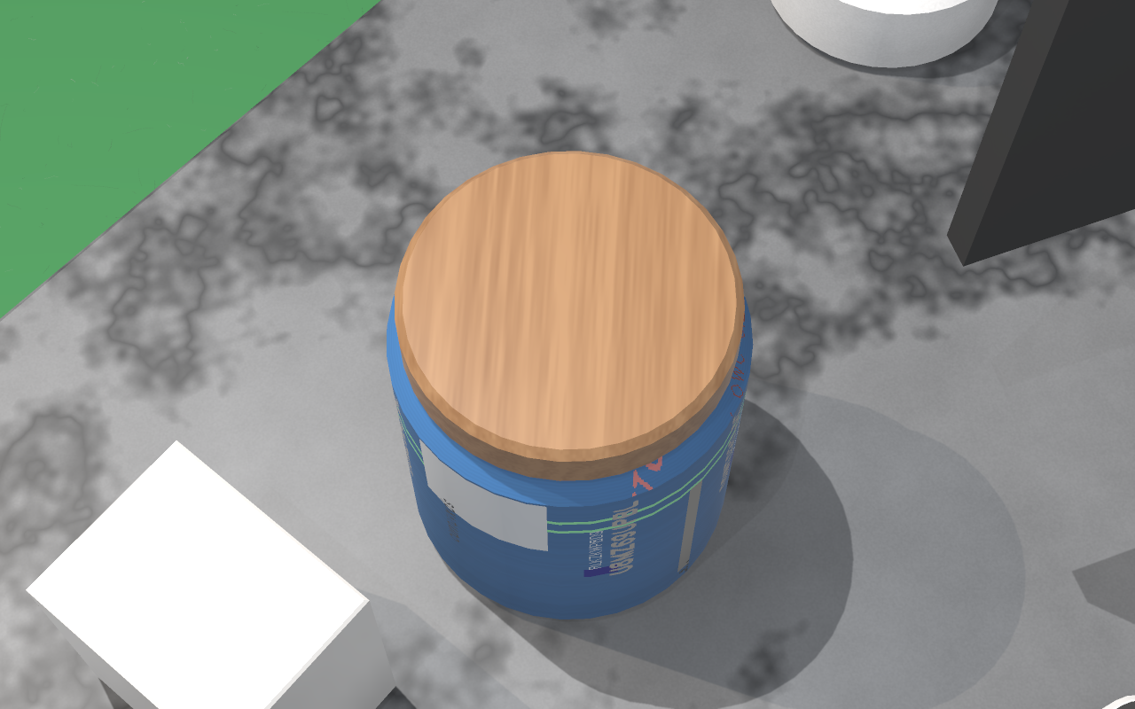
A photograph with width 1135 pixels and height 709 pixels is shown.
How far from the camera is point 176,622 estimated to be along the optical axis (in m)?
0.416

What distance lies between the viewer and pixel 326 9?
4.459ft

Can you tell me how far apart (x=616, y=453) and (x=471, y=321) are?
0.146 feet

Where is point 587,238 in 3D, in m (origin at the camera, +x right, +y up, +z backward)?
(0.005, 0.026, -0.418)

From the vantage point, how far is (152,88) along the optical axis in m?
1.329

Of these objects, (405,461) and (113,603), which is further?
(405,461)

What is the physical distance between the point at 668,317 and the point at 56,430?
19.8 cm

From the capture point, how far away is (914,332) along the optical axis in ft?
1.731

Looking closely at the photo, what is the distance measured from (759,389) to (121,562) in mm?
188

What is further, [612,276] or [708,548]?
[708,548]

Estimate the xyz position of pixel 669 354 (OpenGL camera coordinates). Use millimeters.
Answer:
(23, 0, -405)

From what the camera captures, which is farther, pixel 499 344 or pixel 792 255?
pixel 792 255

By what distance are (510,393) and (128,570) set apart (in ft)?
0.325

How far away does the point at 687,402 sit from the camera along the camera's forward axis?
15.75 inches

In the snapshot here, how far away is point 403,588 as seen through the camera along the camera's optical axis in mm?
495

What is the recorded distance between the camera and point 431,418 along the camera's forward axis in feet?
1.365

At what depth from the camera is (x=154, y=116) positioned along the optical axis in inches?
51.91

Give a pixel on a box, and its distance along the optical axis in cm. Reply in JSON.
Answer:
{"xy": [210, 603], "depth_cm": 41.8}
